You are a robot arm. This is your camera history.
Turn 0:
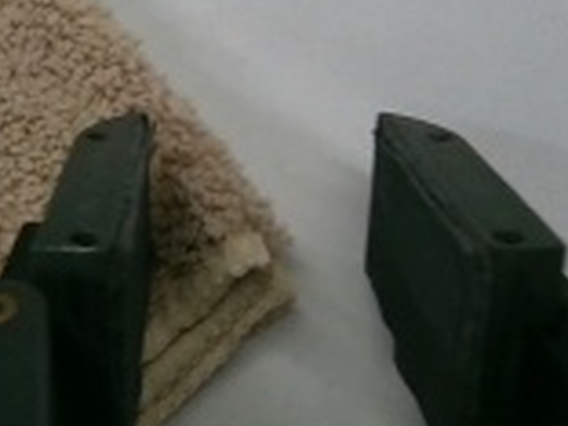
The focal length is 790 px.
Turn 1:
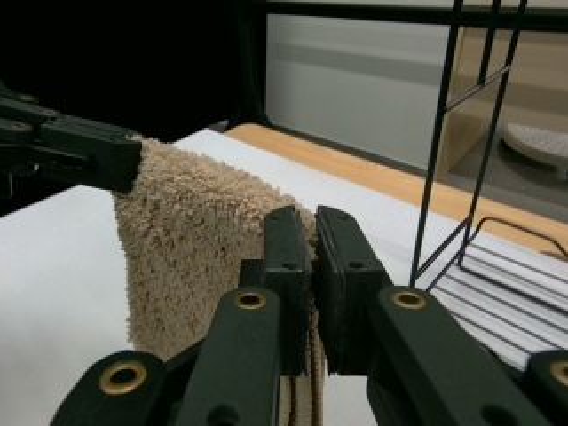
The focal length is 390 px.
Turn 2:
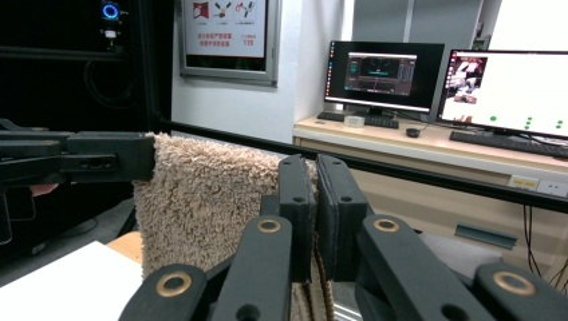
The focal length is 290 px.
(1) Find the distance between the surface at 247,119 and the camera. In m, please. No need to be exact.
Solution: Approx. 1.59 m
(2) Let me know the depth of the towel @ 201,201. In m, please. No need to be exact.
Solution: Approx. 0.14 m
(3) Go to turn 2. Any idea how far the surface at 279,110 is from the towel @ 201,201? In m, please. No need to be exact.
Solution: Approx. 1.37 m
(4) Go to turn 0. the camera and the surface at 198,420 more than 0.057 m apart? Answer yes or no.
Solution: Yes
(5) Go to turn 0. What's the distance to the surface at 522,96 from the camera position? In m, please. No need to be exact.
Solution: Approx. 0.12 m
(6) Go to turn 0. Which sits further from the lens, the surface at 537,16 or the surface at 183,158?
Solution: The surface at 537,16
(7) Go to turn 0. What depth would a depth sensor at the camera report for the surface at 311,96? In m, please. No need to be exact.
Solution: Approx. 0.13 m
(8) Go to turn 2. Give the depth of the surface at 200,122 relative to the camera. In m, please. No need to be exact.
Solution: Approx. 1.74 m
